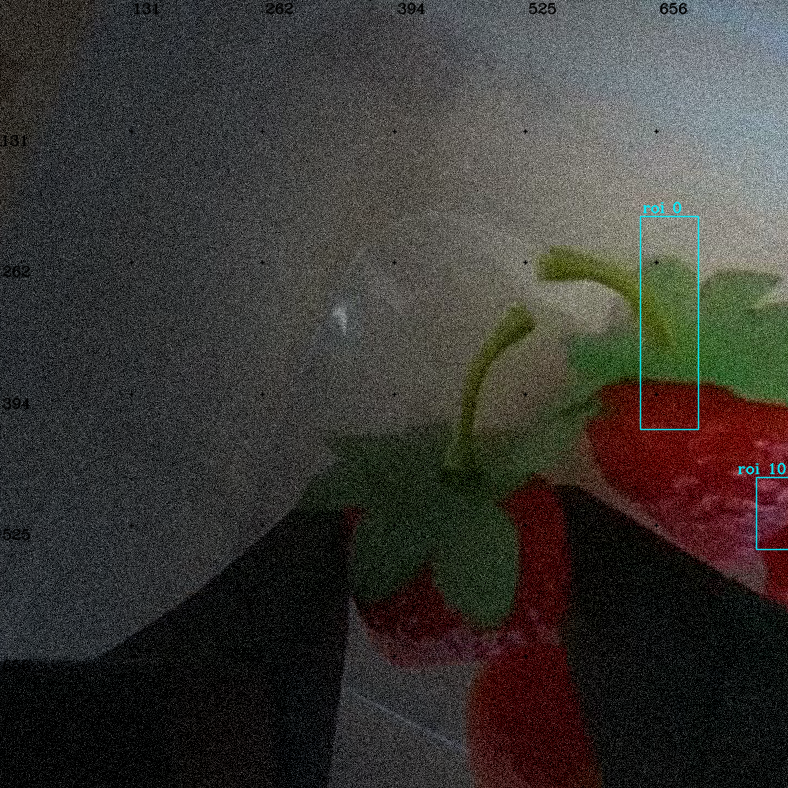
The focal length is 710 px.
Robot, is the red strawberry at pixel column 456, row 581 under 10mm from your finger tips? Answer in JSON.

{"result": false}

